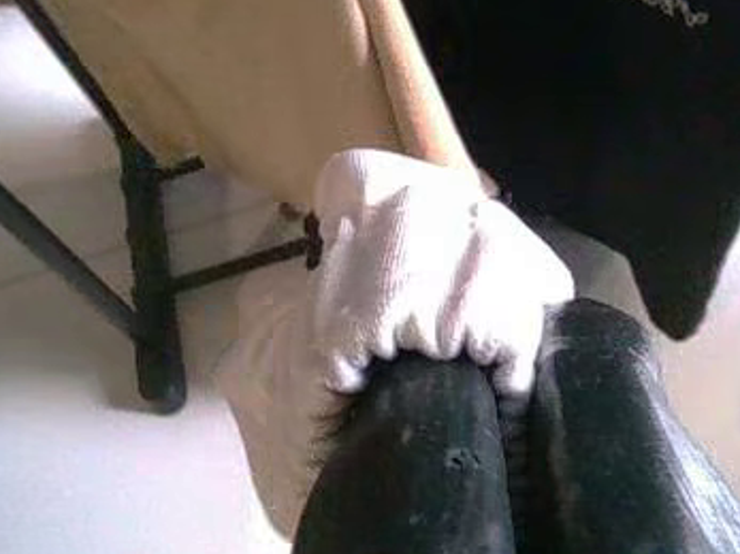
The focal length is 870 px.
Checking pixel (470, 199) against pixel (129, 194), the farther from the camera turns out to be pixel (129, 194).
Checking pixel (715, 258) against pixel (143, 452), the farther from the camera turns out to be pixel (143, 452).
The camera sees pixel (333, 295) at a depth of 8.4cm.
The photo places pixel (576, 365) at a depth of 7.4cm.
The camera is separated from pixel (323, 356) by 7.9cm.
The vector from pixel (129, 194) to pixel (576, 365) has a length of 95.1cm.
